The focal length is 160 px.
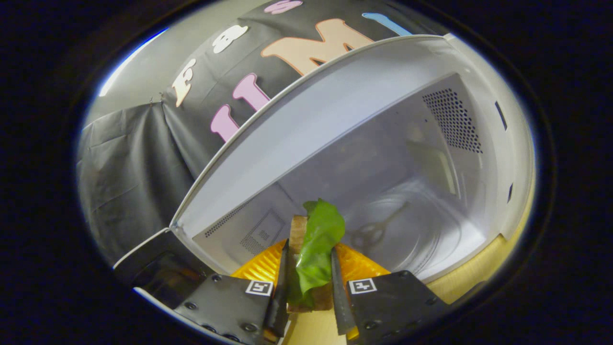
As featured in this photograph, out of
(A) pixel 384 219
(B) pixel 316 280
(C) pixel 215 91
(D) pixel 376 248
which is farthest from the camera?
(C) pixel 215 91

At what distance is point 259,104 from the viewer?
1.349ft

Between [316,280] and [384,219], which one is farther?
[384,219]

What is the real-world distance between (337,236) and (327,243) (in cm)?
1.1

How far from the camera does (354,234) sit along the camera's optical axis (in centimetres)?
23.7

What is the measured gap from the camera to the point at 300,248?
10.5 centimetres

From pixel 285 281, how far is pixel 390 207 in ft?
0.739

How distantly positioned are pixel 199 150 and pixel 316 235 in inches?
27.07

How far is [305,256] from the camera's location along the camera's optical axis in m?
0.098

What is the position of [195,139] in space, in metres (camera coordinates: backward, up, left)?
(-0.544, 0.188, 0.507)

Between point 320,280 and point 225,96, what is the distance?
624 millimetres

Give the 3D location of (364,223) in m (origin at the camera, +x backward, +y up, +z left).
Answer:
(-0.243, -0.093, -0.100)

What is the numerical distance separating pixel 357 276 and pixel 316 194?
279 mm

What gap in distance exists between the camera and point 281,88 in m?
0.376

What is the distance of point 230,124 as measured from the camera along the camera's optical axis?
466 mm

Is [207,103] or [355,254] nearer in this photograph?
[355,254]

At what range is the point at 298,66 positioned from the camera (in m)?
0.334

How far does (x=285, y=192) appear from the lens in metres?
0.361

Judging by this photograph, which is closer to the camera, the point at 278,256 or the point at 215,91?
the point at 278,256

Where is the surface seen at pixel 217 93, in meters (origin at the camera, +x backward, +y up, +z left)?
(-0.436, 0.362, 0.347)

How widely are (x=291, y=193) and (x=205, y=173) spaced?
0.290 metres

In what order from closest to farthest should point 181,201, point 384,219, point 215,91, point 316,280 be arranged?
point 316,280, point 384,219, point 215,91, point 181,201

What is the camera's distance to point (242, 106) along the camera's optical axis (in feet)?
1.412
